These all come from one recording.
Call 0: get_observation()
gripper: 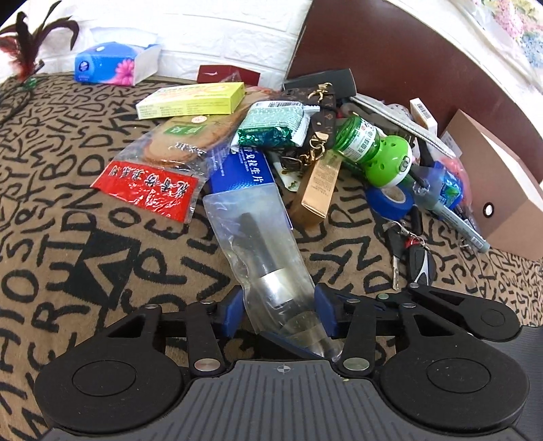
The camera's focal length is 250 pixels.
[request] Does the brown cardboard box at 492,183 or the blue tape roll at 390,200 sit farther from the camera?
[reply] The brown cardboard box is further away.
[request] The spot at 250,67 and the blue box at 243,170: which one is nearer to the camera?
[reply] The blue box at 243,170 is the nearer one.
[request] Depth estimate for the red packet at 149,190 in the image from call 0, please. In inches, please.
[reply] 7.3 inches.
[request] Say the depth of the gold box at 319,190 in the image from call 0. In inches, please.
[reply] Somewhere near 8.4 inches.
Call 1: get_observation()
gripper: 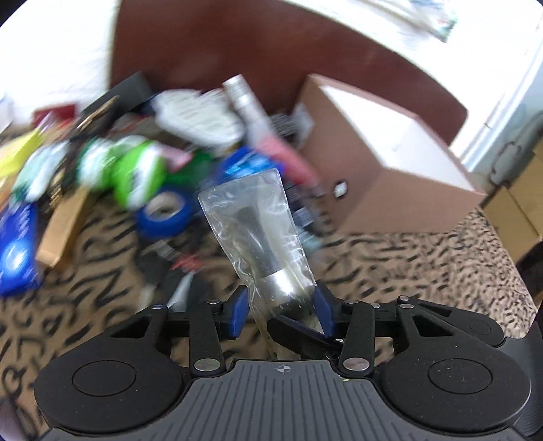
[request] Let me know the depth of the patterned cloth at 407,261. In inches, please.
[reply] That's 13.5 inches.
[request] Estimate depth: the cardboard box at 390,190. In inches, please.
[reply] 10.8 inches, roughly.
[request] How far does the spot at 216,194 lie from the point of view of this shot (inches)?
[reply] 6.0 inches, roughly.
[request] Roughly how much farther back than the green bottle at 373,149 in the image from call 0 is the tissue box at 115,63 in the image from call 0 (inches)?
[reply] Around 1.6 inches deeper.
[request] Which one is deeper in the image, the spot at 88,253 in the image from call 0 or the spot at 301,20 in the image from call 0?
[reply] That would be the spot at 301,20 in the image from call 0.
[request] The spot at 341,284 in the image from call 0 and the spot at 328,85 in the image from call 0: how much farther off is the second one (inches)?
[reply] By about 4.2 inches.
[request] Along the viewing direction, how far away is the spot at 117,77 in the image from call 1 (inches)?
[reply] Somewhere near 11.9 inches.
